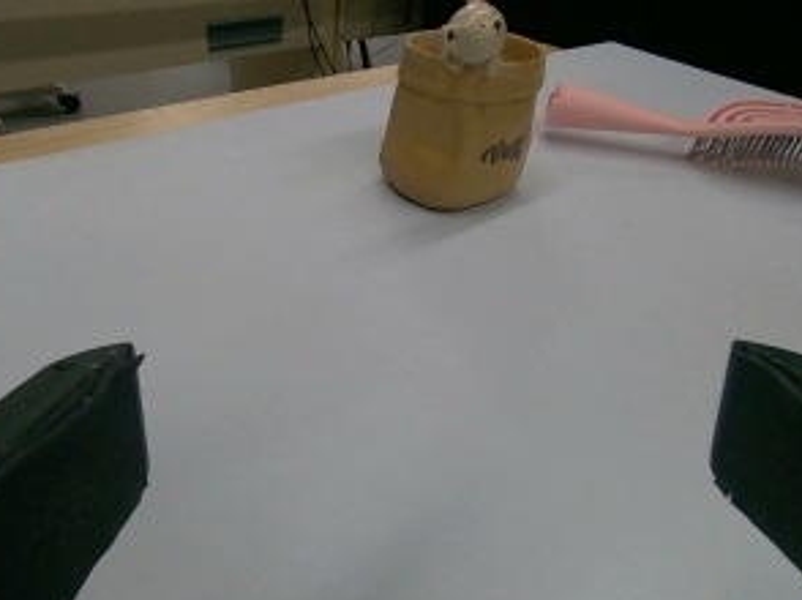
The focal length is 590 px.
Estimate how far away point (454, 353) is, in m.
0.237
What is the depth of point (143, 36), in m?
1.336
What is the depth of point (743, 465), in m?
0.083
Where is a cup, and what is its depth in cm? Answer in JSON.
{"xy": [462, 121], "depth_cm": 29.5}
